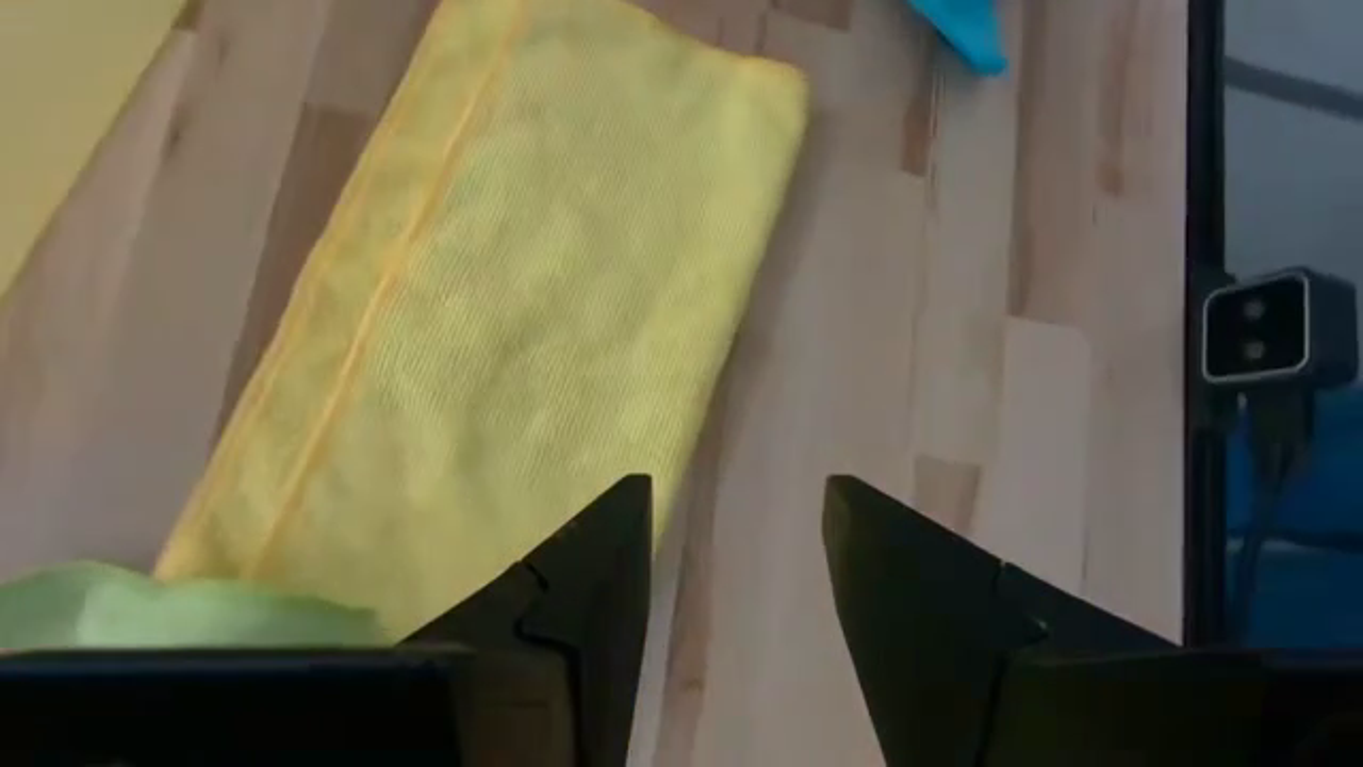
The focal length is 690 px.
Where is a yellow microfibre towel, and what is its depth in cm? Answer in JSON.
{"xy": [490, 369], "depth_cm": 26.7}
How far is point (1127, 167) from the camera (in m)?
0.333
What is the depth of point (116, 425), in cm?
24.1
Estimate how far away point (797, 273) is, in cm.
29.5
